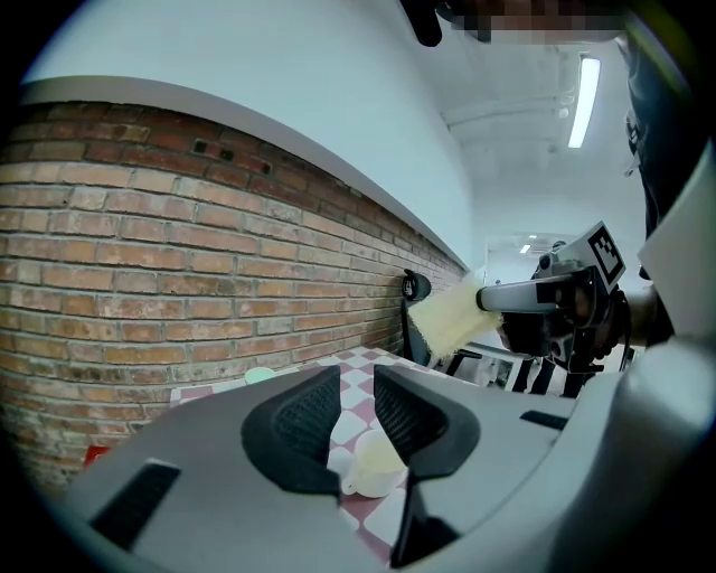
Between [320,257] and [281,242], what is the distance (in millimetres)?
156

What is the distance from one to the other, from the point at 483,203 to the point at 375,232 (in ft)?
9.565

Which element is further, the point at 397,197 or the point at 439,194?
the point at 439,194

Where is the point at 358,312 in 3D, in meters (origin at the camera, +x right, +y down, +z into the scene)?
(0.000, 0.131, 0.786)

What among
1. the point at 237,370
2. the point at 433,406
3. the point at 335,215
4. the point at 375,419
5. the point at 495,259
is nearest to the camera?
the point at 433,406

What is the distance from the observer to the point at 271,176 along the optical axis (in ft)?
1.421

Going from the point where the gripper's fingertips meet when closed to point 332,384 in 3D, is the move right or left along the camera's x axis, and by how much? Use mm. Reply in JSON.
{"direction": "left", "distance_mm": 24}

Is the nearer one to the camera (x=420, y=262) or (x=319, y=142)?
(x=319, y=142)

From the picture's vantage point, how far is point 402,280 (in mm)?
1069

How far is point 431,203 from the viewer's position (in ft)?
3.190

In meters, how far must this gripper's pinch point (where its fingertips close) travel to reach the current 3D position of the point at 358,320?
0.692

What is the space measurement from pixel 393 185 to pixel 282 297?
61.6 centimetres

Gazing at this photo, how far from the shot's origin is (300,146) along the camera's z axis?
389 millimetres

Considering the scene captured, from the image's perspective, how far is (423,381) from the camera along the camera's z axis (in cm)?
8.4

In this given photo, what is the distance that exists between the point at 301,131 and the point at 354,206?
15.16 inches

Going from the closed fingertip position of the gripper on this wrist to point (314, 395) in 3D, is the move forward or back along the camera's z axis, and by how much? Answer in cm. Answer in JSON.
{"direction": "back", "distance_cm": 2.9}

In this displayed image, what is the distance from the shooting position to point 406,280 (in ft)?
3.290

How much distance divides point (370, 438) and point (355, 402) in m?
0.208

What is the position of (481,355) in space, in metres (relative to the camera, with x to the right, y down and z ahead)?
(0.847, 0.486, 0.971)

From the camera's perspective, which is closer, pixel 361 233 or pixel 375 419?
pixel 375 419

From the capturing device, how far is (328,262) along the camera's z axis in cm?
63.2

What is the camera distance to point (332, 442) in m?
0.278

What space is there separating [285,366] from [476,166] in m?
3.490

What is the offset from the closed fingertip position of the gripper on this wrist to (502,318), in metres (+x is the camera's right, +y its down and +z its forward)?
(0.149, -0.017, 0.041)

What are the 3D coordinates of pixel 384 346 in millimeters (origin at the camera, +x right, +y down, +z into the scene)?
(158, 378, 1001)

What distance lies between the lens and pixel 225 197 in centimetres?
35.5

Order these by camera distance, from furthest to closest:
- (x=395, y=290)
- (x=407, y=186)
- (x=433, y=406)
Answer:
(x=395, y=290) → (x=407, y=186) → (x=433, y=406)
